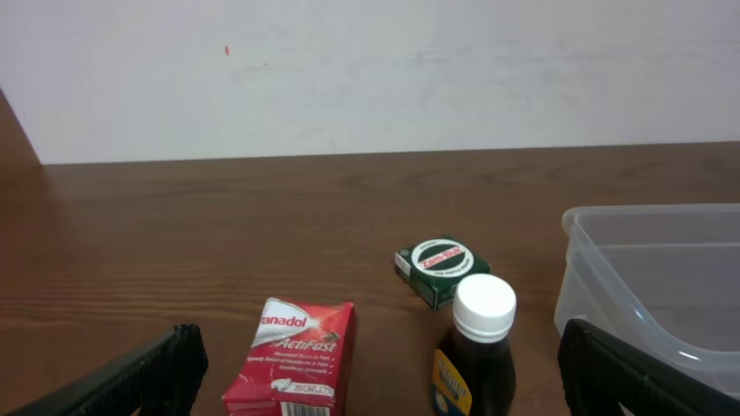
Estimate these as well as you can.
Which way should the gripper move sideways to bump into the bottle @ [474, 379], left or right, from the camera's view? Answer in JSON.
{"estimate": "right"}

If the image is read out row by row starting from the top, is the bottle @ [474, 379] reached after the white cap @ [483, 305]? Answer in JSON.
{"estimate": "yes"}

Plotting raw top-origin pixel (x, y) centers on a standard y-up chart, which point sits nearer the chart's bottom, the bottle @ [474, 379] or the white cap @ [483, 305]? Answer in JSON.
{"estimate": "the white cap"}

